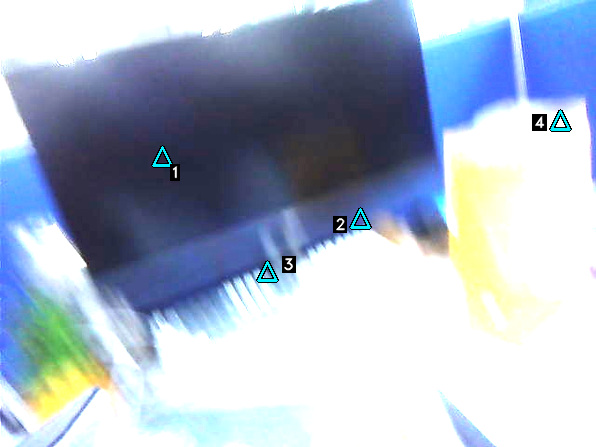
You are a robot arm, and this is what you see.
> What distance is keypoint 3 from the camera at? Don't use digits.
eighty-four centimetres
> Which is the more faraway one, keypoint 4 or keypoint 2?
keypoint 2
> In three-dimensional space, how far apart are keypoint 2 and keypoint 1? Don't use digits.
forty-six centimetres
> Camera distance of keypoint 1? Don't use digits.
fifty-nine centimetres
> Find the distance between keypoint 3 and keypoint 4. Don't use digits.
fifty-seven centimetres
